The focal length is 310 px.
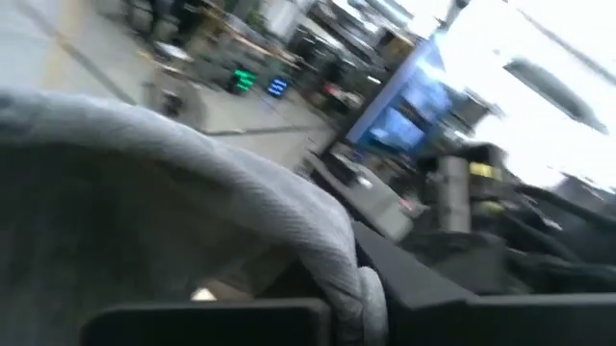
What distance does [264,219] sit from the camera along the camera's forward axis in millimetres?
72

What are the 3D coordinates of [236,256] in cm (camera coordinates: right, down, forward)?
(-2.5, 2.7, 10.5)

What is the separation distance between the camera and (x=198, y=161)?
7.1cm

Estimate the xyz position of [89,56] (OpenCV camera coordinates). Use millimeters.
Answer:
(-2187, -1188, 3041)

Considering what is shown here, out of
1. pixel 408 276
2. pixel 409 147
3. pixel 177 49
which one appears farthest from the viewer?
pixel 177 49

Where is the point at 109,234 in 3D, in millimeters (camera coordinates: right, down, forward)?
(-73, 21, 111)

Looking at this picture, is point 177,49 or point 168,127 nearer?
point 168,127

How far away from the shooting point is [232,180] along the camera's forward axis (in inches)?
2.89

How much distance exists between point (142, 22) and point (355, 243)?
5.35 metres

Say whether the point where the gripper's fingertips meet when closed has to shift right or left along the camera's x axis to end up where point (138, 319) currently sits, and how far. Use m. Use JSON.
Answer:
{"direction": "left", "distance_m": 0.030}

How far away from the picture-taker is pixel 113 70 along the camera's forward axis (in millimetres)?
3129

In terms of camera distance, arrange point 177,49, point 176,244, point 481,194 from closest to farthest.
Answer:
1. point 176,244
2. point 481,194
3. point 177,49

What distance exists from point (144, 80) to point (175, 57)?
3.990 ft

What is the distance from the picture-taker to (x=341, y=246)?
0.07 meters

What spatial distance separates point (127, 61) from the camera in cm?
351.7

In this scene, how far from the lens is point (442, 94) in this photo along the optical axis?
112.3cm

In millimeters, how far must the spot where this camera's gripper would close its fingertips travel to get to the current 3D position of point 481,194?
127

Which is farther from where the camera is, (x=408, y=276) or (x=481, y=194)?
(x=481, y=194)

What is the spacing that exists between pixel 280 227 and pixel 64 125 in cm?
5.1

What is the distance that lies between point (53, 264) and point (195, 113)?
8.451 ft

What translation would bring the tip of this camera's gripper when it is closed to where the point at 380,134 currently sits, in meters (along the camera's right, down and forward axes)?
(0.227, -0.163, 0.948)

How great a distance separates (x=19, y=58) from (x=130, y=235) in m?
3.21

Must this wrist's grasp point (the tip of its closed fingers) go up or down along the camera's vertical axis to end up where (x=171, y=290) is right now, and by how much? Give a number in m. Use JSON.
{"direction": "down", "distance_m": 0.024}

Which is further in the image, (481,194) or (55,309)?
(481,194)

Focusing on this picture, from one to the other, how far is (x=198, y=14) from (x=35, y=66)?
8.498 feet

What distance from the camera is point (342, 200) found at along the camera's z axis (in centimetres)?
97.1

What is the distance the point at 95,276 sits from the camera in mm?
114
